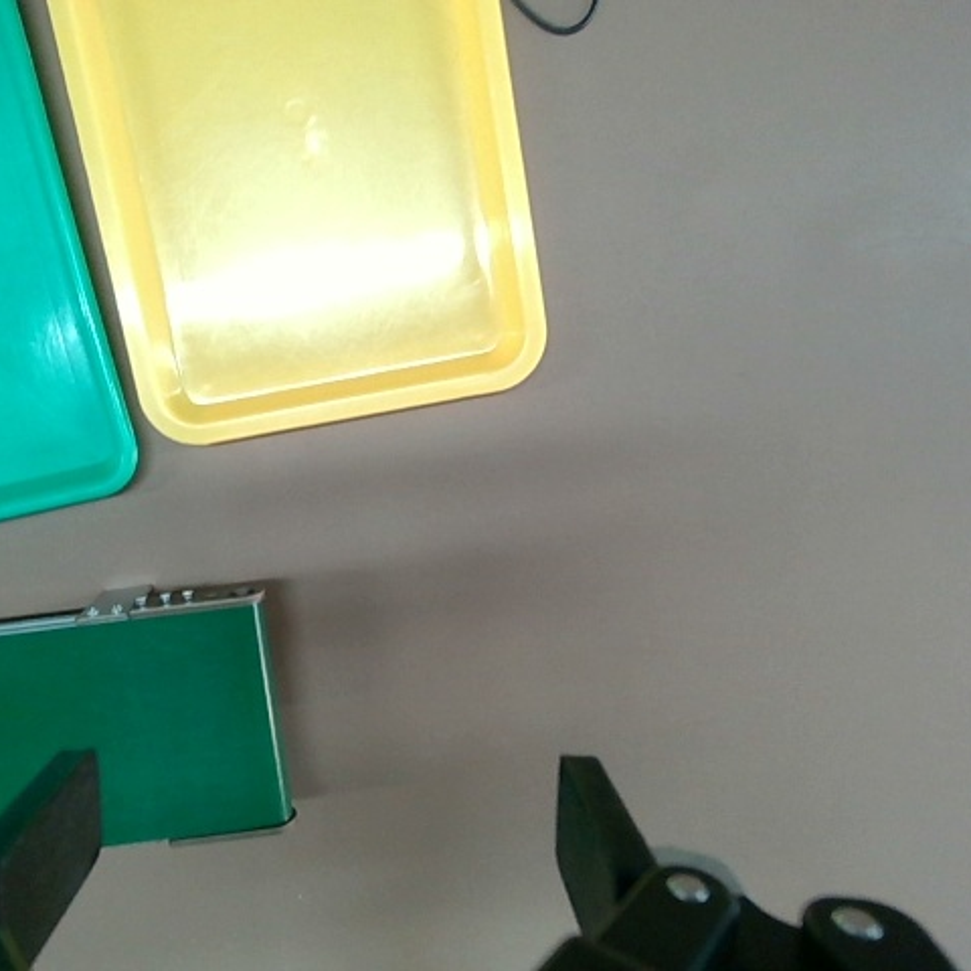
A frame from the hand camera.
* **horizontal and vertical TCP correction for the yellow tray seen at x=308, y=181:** 3.7 cm to the left, then 21.8 cm up
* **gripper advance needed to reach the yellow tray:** 37.0 cm
